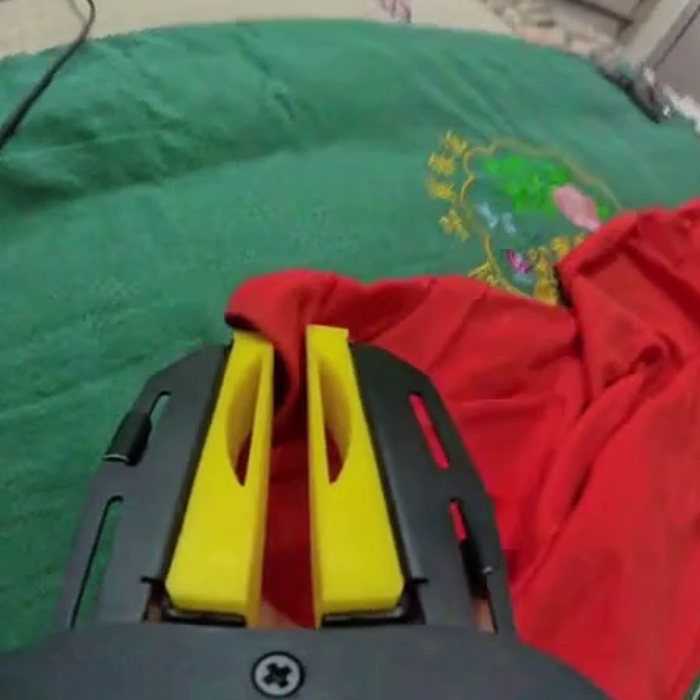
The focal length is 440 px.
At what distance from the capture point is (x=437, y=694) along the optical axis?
0.046 meters

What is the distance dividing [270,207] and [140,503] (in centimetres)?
24.2

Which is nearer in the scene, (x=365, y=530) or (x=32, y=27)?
(x=365, y=530)

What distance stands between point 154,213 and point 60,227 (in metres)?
0.061

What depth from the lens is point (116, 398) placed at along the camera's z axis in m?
0.195

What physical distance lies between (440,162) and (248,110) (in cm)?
16.6

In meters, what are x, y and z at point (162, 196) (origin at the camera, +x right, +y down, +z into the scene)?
(-0.122, -0.101, 0.261)

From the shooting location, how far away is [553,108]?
0.481 m

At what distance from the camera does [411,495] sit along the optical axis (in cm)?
7.9

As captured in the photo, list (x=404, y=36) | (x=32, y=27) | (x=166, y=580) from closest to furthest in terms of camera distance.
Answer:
(x=166, y=580)
(x=32, y=27)
(x=404, y=36)

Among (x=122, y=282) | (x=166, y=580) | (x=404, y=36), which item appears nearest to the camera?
(x=166, y=580)

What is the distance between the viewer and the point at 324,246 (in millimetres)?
275

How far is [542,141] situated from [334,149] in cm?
25.9

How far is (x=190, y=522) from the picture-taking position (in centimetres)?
7.0

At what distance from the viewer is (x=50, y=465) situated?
171 mm

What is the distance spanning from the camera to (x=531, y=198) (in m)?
0.374

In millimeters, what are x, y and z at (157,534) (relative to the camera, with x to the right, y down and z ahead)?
(-32, 31, 66)

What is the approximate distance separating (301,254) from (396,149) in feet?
0.498

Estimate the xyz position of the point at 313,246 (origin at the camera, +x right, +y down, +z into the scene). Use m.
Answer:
(-0.022, -0.065, 0.273)

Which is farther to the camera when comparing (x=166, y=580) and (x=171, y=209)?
(x=171, y=209)

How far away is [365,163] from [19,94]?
0.907ft

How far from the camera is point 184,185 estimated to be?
0.888ft

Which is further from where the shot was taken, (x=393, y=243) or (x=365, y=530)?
(x=393, y=243)
